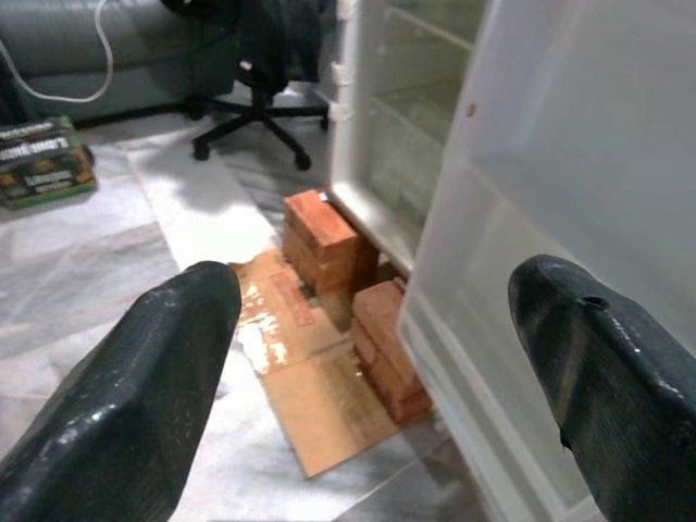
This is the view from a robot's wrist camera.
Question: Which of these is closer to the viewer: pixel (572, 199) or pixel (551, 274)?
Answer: pixel (551, 274)

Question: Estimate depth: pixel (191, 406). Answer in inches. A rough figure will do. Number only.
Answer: 3

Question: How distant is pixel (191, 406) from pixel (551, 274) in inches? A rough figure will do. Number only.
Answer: 3

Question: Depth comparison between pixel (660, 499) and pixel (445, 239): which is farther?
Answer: pixel (445, 239)

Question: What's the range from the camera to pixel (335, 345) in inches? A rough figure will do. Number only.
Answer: 39

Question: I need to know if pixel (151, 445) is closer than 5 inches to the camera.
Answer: Yes.

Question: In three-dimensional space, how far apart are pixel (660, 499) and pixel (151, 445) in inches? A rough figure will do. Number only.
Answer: 3

